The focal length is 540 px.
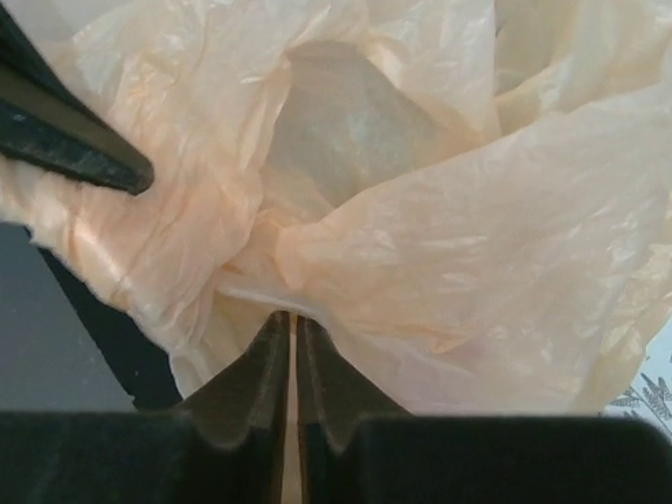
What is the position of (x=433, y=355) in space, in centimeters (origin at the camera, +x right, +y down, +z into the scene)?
(2.6, 2.8, 14.6)

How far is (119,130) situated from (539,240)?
0.356 feet

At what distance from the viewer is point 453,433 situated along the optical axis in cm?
3.5

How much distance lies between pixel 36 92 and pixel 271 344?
72 millimetres

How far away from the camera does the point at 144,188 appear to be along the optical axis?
0.373ft

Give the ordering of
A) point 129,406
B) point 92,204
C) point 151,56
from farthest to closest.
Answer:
point 129,406 > point 151,56 > point 92,204

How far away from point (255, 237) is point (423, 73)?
5.9 centimetres

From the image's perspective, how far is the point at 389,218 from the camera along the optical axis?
134 millimetres

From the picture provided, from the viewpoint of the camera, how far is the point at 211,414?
0.256 feet

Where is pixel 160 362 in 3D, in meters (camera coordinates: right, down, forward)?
(-0.124, 0.078, 0.372)

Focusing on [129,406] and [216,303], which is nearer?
[216,303]

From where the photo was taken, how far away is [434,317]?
145 millimetres

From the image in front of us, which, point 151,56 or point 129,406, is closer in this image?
point 151,56

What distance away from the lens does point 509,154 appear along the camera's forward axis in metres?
0.13

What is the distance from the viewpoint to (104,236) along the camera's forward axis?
0.335 ft

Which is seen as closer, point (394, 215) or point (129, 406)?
point (394, 215)

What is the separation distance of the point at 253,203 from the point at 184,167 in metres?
0.02

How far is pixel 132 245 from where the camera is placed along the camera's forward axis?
106 mm

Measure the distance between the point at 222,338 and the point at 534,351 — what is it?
0.09m

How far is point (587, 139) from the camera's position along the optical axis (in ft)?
0.46

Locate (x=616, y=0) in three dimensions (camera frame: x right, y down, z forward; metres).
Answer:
(0.087, -0.078, 0.172)

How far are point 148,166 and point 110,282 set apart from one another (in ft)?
0.09

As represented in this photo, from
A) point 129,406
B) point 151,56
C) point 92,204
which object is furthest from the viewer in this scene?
point 129,406
